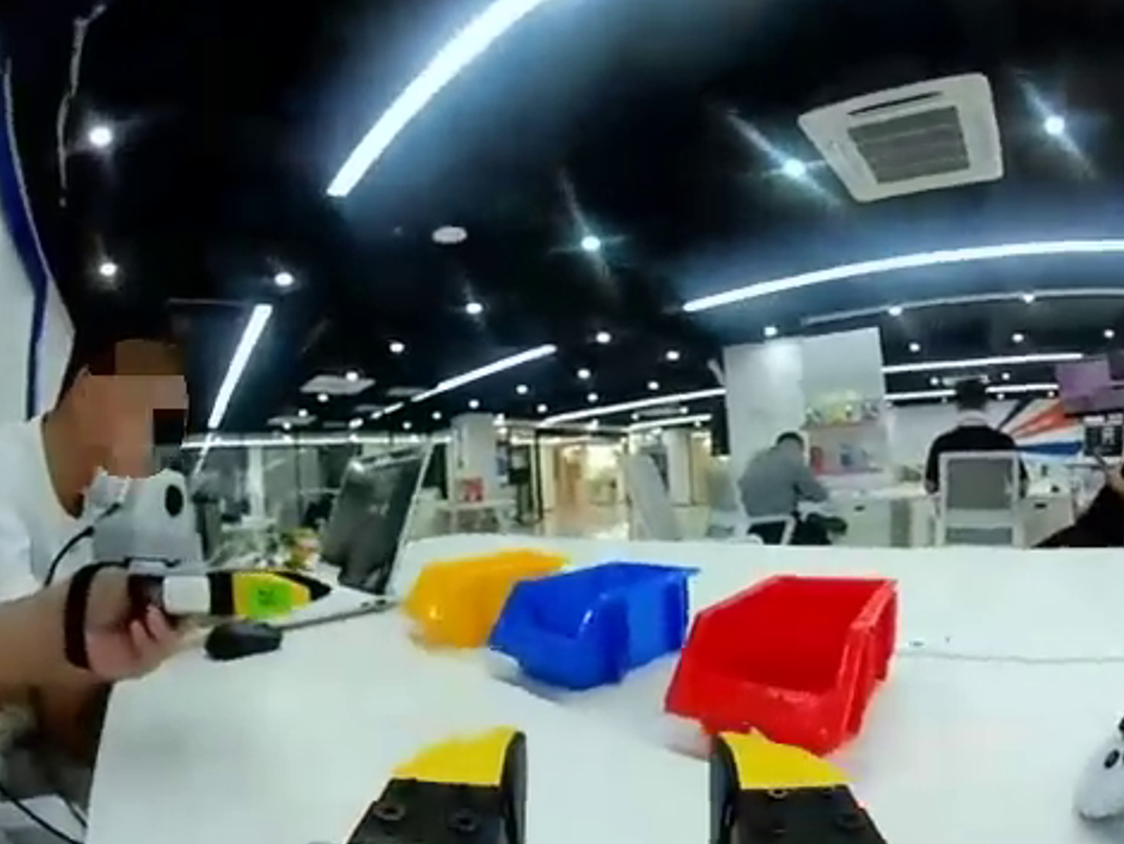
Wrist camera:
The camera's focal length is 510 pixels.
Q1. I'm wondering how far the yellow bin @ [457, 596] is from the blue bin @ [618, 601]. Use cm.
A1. 19.9

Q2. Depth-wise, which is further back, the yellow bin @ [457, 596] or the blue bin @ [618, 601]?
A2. yellow bin

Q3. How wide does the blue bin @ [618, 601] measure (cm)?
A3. 18.6

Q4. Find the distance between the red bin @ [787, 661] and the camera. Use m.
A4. 0.383

